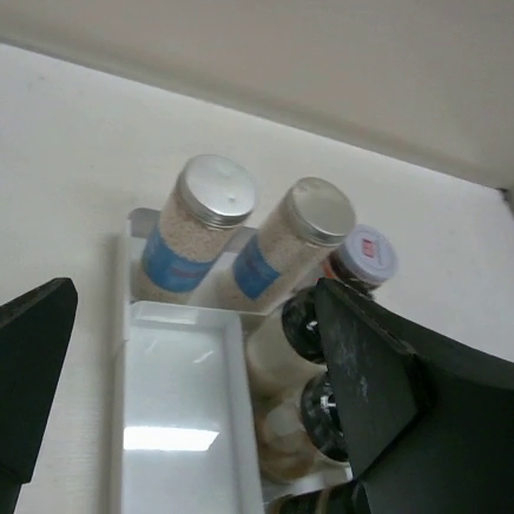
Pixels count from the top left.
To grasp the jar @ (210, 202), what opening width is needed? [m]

0.053

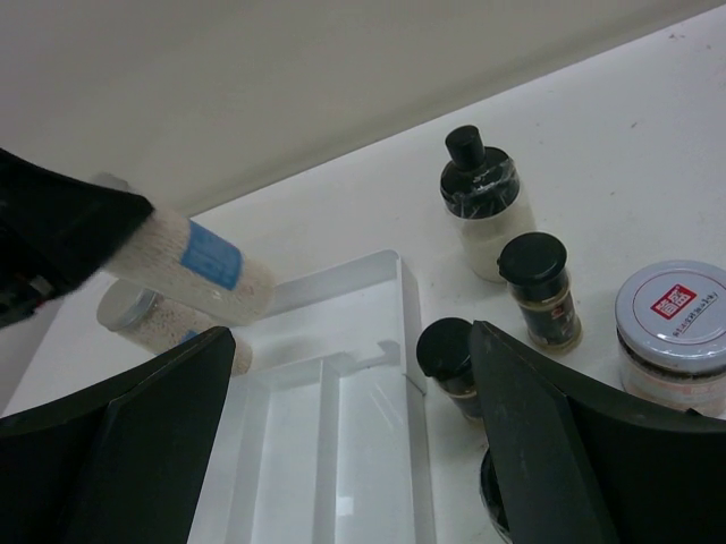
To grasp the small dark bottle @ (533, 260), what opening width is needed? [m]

0.034

